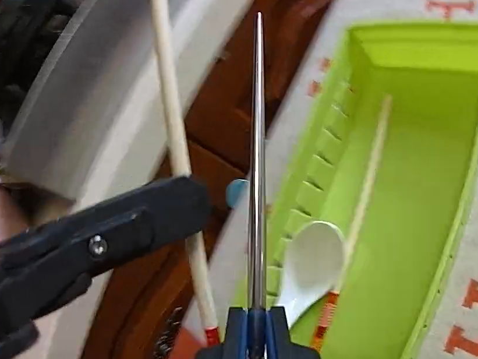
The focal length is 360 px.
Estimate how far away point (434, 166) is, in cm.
21.2
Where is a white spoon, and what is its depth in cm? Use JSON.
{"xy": [312, 266], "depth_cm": 23.1}
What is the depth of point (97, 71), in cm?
29.9
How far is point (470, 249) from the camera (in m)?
0.184
